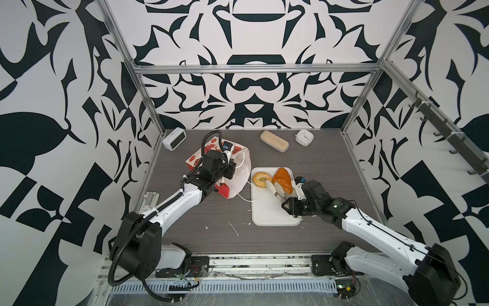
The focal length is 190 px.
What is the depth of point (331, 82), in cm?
103.8
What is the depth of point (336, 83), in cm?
104.0
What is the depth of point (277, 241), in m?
0.813
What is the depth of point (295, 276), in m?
0.730
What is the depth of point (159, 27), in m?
0.829
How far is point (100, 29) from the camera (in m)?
0.784
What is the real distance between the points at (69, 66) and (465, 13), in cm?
124.9
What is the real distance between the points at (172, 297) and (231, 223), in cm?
32.7
